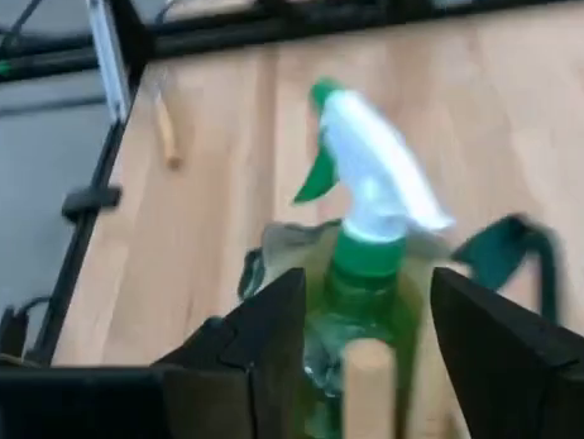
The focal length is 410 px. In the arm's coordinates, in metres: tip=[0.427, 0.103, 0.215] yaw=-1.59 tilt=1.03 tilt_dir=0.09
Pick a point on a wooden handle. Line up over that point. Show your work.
Wooden handle: pixel (362, 376)
Spot straight below the gripper: (383, 361)
Error right in the image ≈ -0.009 m
Error up in the image ≈ -0.005 m
Image right, in the arm's axes = (cos(yaw), sin(yaw)) = (cos(-1.59), sin(-1.59)) = (-0.019, -1.000)
Image up, in the arm's axes = (-sin(yaw), cos(yaw)) = (1.000, -0.019)
Move = error right × image right + error up × image up = -0.009 × (-0.019, -1.000) + (-0.005) × (1.000, -0.019) = (-0.005, 0.009) m
New position = tip + move = (0.427, 0.103) + (-0.005, 0.009) = (0.422, 0.112) m
Length of the move = √((-0.005)² + 0.009²) = 0.010 m
Lined up before the move (within 0.02 m)? 0.010 < 0.02, so yes
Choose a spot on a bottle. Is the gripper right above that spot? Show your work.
Bottle: pixel (371, 200)
Spot straight below the gripper: (383, 361)
Error right in the image ≈ 0.002 m
Error up in the image ≈ 0.057 m
Image right, in the arm's axes = (cos(yaw), sin(yaw)) = (cos(-1.59), sin(-1.59)) = (-0.019, -1.000)
Image up, in the arm's axes = (-sin(yaw), cos(yaw)) = (1.000, -0.019)
Move = error right × image right + error up × image up = 0.002 × (-0.019, -1.000) + 0.057 × (1.000, -0.019) = (0.057, -0.003) m
New position = tip + move = (0.427, 0.103) + (0.057, -0.003) = (0.484, 0.100) m
Length of the move = √(0.057² + (-0.003)²) = 0.057 m
Lined up (within 0.02 m)? 0.057 ≥ 0.02, so no
